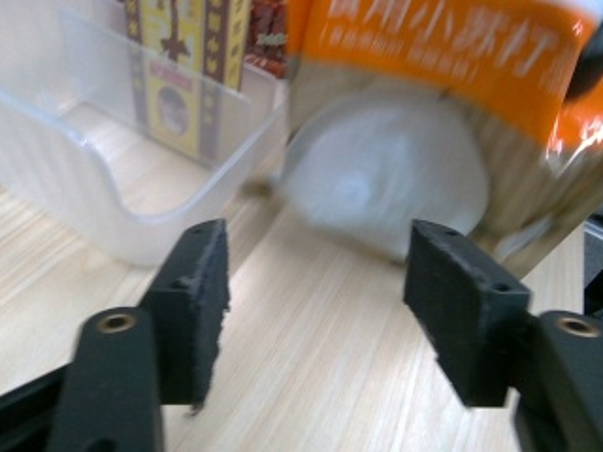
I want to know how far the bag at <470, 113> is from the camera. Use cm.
15.2 cm.
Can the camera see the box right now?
Yes.
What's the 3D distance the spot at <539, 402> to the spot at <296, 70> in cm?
14.1 cm.
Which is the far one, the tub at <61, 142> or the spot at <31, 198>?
The spot at <31, 198>.
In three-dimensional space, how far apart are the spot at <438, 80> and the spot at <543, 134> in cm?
3.9 cm.
